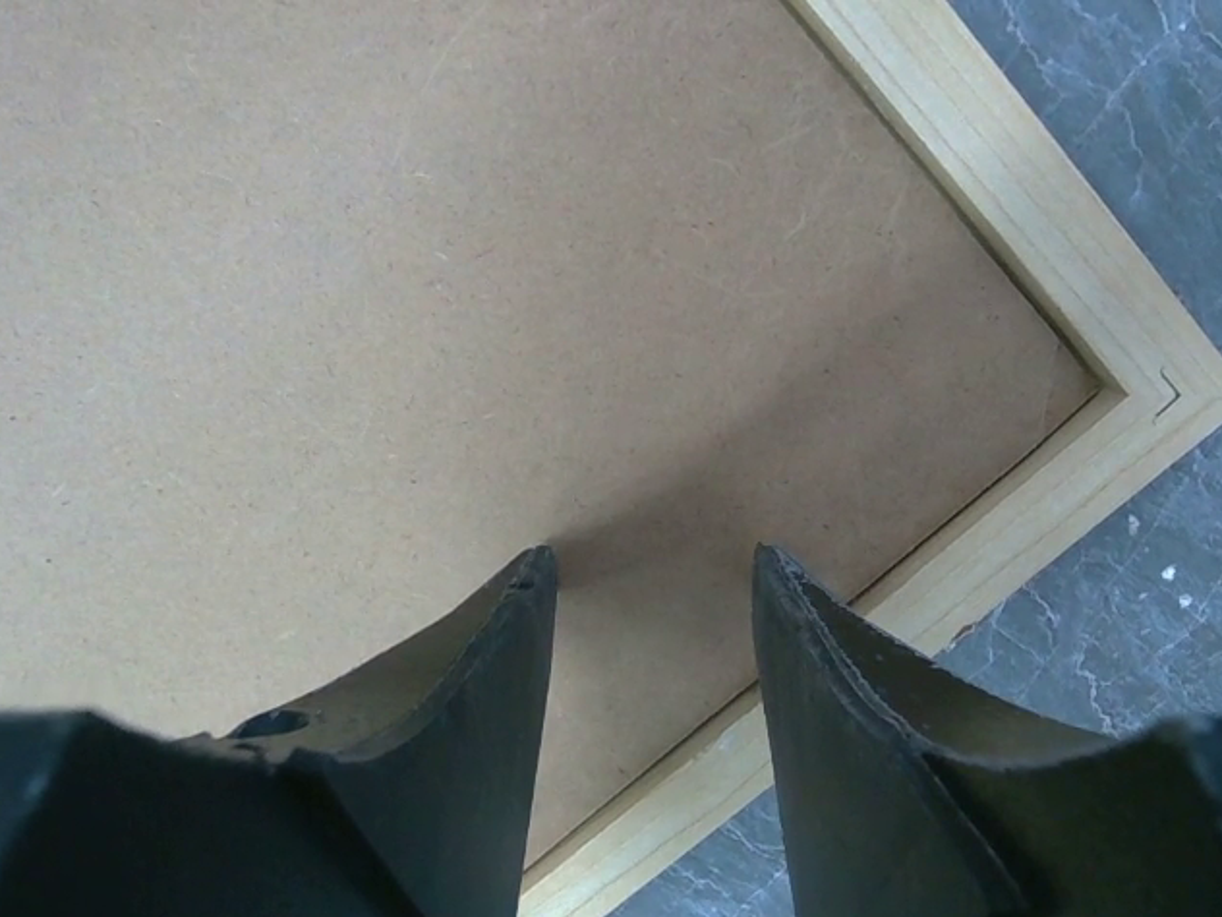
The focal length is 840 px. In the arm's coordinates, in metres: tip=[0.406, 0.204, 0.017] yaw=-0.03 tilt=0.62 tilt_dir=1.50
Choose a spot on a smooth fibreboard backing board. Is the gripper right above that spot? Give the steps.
Smooth fibreboard backing board: pixel (370, 291)
Where the gripper would land: (651, 549)
Error right in the picture: about -0.047 m
Error up in the picture: about 0.048 m
Picture right, in the arm's axes = (cos(yaw), sin(yaw)) = (cos(-0.03), sin(-0.03)) = (1.000, -0.030)
Picture up, in the arm's axes = (-sin(yaw), cos(yaw)) = (0.030, 1.000)
Move = error right * picture right + error up * picture up = -0.047 * (1.000, -0.030) + 0.048 * (0.030, 1.000) = (-0.046, 0.049) m
Goal = tip + move = (0.406, 0.204) + (-0.046, 0.049) = (0.360, 0.253) m
Distance to move = sqrt((-0.046)^2 + 0.049^2) = 0.067 m
Lined up (within 0.02 m)? 0.067 >= 0.02, so no
